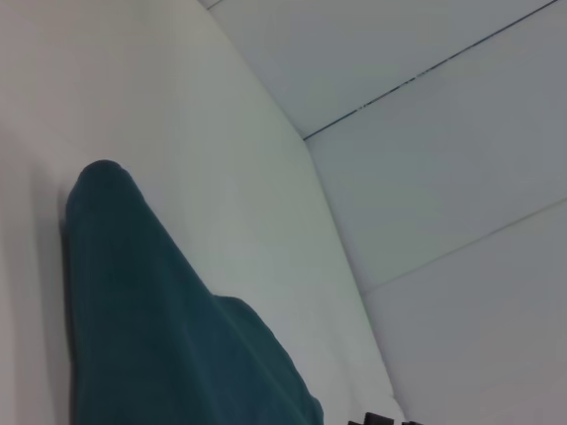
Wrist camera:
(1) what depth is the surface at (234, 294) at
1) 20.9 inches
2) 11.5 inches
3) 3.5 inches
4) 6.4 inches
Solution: 1)
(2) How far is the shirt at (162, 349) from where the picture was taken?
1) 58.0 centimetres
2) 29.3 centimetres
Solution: 2)
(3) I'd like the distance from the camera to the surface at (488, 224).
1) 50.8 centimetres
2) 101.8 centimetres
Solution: 2)
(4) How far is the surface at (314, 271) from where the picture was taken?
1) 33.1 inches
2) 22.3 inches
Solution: 1)
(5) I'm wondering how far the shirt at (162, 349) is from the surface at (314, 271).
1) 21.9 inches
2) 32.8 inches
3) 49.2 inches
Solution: 1)
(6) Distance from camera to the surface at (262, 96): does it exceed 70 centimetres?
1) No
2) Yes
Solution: 2)
